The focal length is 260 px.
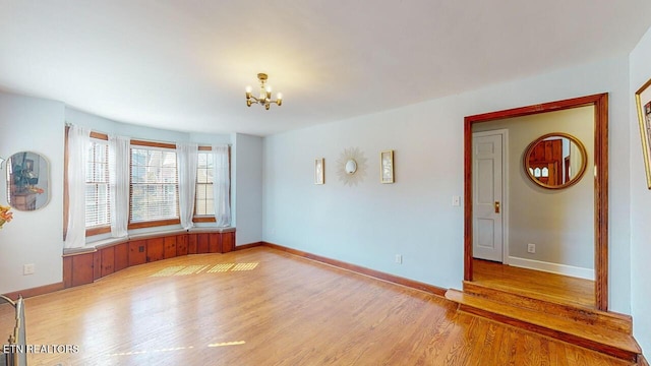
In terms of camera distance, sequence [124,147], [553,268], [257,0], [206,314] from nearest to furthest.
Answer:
[257,0], [206,314], [553,268], [124,147]

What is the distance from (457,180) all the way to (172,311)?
3602 millimetres

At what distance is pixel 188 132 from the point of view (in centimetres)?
534

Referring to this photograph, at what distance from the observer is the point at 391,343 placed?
2273 mm

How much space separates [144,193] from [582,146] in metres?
6.97

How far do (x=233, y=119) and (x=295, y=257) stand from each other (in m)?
2.76

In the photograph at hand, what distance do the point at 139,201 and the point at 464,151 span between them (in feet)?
17.8

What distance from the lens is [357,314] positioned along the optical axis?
2771mm

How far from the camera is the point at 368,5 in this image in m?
1.57

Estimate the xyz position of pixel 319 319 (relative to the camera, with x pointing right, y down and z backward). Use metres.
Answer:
(-0.06, 1.43, -2.66)

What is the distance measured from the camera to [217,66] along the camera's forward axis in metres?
2.37

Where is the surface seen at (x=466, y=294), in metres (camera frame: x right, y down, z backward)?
(1.63, 1.29, -2.95)

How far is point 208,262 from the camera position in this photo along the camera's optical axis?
461cm

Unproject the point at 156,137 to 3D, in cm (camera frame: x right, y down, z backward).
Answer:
(-326, -87, -492)

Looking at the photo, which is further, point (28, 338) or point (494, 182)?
point (494, 182)

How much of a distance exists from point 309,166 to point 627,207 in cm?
399

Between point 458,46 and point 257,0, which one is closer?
point 257,0

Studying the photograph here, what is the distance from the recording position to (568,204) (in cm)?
346

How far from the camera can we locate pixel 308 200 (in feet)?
16.1

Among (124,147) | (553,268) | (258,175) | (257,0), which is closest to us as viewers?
(257,0)

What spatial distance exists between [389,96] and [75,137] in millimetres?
4421

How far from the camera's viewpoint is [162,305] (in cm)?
296
